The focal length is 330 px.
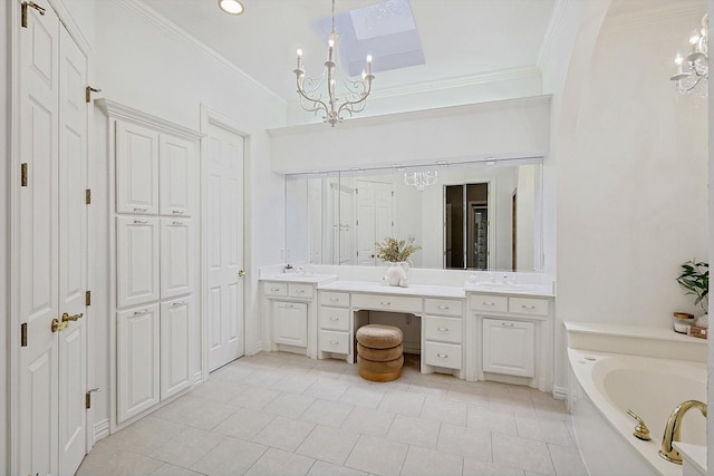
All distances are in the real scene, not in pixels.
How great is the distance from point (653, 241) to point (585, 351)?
1.02 m

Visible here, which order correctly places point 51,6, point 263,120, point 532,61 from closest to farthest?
1. point 51,6
2. point 532,61
3. point 263,120

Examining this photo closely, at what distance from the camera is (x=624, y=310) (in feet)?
8.57

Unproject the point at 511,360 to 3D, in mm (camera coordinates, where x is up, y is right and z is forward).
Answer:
(-1101, 1387, 2943)

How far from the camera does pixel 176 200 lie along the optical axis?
2660 millimetres

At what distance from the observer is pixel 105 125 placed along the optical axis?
7.23 ft

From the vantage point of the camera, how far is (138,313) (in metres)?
2.38

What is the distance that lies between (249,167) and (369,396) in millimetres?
2686

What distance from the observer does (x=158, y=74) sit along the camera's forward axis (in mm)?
2656

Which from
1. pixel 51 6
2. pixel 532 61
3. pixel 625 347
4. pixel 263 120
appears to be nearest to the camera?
pixel 51 6

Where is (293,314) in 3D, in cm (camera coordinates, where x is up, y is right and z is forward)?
(-88, -72, 373)

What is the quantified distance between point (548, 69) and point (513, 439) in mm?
3149

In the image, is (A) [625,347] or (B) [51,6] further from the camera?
(A) [625,347]

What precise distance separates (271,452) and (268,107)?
3.61 meters

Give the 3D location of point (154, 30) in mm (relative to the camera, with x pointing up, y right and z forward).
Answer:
(1656, -1616, 2617)

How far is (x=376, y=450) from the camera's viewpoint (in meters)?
2.07

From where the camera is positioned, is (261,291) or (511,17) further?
(261,291)

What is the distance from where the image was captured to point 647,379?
83.5 inches

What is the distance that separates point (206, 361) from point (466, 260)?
9.39ft

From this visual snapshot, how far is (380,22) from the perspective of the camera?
2914 mm

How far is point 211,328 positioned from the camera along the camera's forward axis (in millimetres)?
3270

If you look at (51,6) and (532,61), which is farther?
(532,61)

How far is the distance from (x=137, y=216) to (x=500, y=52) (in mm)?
3498
